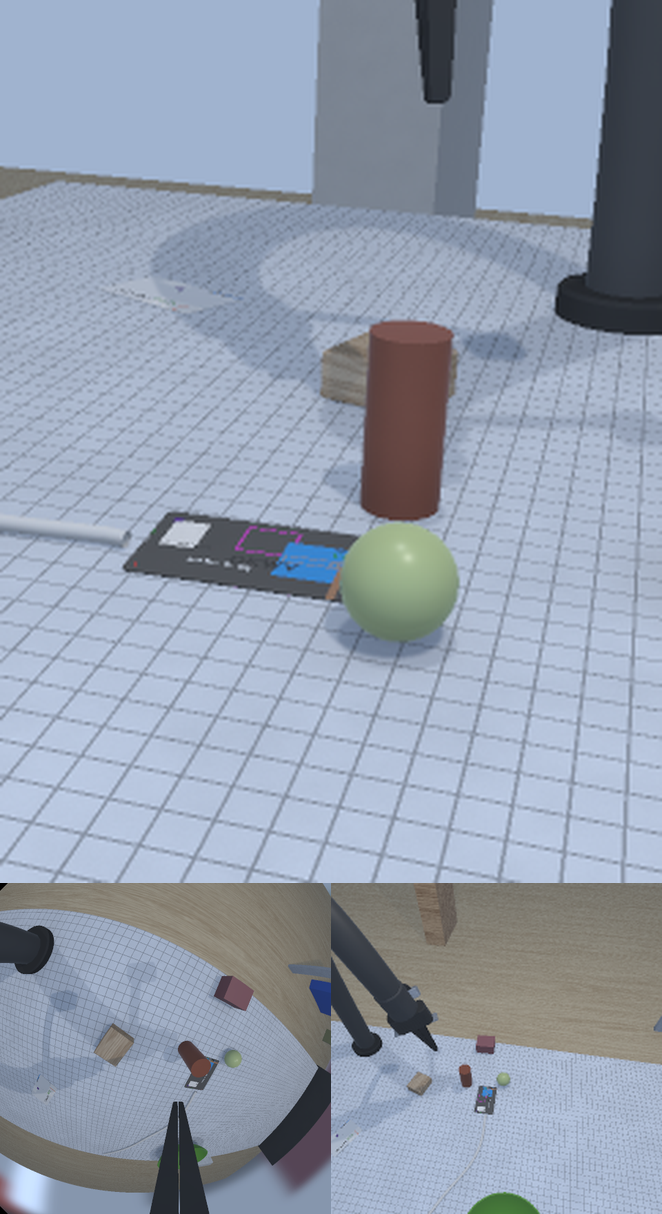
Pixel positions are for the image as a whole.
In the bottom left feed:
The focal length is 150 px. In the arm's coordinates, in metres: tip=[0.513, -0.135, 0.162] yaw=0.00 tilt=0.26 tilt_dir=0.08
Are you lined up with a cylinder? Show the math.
Cylinder: at (194, 1059)
Going straight down, the gripper lands at: (154, 1041)
Error right in the image ~ 0.050 m
Error up in the image ~ -0.009 m
Image right, in the arm's axes = (cos(yaw), sin(yaw)) = (cos(0.00), sin(0.00)) = (1.000, 0.000)
Image up, in the arm's axes = (-sin(yaw), cos(yaw)) = (0.000, 1.000)
Move = error right * image right + error up * image up = 0.050 * (1.000, 0.000) + (-0.009) * (0.000, 1.000) = (0.050, -0.009) m
Target = tip + move = (0.513, -0.135) + (0.050, -0.009) = (0.563, -0.144) m
Distance to move = sqrt(0.050**2 + (-0.009)**2) = 0.051 m
Lined up (within 0.02 m)? 0.051 >= 0.02, so no
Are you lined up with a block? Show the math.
Block: at (113, 1045)
Going straight down, the gripper lands at: (154, 1041)
Error right in the image ~ -0.070 m
Error up in the image ~ 0.012 m (measured parallel to the ground, though from here the point appears below the landing spot)
Image right, in the arm's axes = (cos(yaw), sin(yaw)) = (cos(0.00), sin(0.00)) = (1.000, 0.000)
Image up, in the arm's axes = (-sin(yaw), cos(yaw)) = (0.000, 1.000)
Move = error right * image right + error up * image up = -0.070 * (1.000, 0.000) + 0.012 * (0.000, 1.000) = (-0.070, 0.012) m
Target = tip + move = (0.513, -0.135) + (-0.070, 0.012) = (0.443, -0.123) m
Distance to move = sqrt((-0.070)**2 + 0.012**2) = 0.071 m
Lined up (within 0.02 m)? 0.071 >= 0.02, so no
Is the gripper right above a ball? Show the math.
Ball: at (232, 1059)
Going straight down, the gripper lands at: (154, 1041)
Error right in the image ~ 0.152 m
Error up in the image ~ -0.044 m
Image right, in the arm's axes = (cos(yaw), sin(yaw)) = (cos(0.00), sin(0.00)) = (1.000, 0.000)
Image up, in the arm's axes = (-sin(yaw), cos(yaw)) = (0.000, 1.000)
Move = error right * image right + error up * image up = 0.152 * (1.000, 0.000) + (-0.044) * (0.000, 1.000) = (0.152, -0.044) m
Target = tip + move = (0.513, -0.135) + (0.152, -0.044) = (0.665, -0.179) m
Distance to move = sqrt(0.152**2 + (-0.044)**2) = 0.158 m
Lined up (within 0.02 m)? 0.158 >= 0.02, so no
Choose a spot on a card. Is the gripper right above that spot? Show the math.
Card: at (202, 1081)
Going straight down, the gripper lands at: (154, 1041)
Error right in the image ~ 0.101 m
Error up in the image ~ -0.111 m
Image right, in the arm's axes = (cos(yaw), sin(yaw)) = (cos(0.00), sin(0.00)) = (1.000, 0.000)
Image up, in the arm's axes = (-sin(yaw), cos(yaw)) = (0.000, 1.000)
Move = error right * image right + error up * image up = 0.101 * (1.000, 0.000) + (-0.111) * (0.000, 1.000) = (0.101, -0.111) m
Target = tip + move = (0.513, -0.135) + (0.101, -0.111) = (0.614, -0.246) m
Distance to move = sqrt(0.101**2 + (-0.111)**2) = 0.150 m
Lined up (within 0.02 m)? 0.150 >= 0.02, so no
